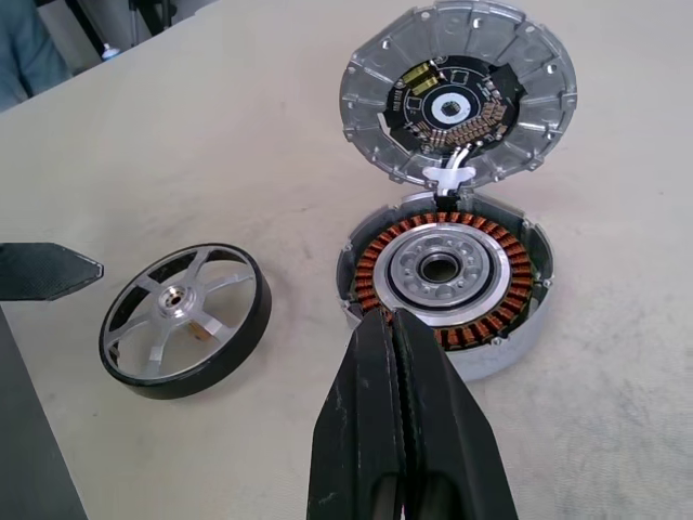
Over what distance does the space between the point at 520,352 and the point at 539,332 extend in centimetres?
1.7

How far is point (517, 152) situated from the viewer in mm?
177

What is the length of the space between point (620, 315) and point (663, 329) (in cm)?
1.5

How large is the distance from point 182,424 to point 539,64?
0.668 feet

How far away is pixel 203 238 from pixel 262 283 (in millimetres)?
89

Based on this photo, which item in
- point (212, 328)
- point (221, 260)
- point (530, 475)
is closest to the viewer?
point (530, 475)

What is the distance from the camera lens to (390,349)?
7.8 centimetres

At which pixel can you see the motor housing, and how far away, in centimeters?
(444, 276), 18.2 centimeters

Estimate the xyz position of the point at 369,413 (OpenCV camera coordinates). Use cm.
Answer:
(0.5, 2.3, 6.5)

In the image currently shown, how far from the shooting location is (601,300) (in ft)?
0.593

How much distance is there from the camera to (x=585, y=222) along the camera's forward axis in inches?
8.36

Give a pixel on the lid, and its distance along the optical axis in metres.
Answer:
(460, 91), 0.164 metres

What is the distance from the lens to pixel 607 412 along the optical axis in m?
0.151

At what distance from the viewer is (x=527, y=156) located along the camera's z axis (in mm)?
177

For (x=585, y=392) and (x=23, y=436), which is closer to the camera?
(x=585, y=392)

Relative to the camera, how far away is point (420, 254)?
18.7 centimetres

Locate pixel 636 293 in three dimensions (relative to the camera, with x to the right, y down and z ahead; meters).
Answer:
(0.127, 0.014, 0.180)

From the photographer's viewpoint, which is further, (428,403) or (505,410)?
(505,410)

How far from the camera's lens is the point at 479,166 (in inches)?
7.44
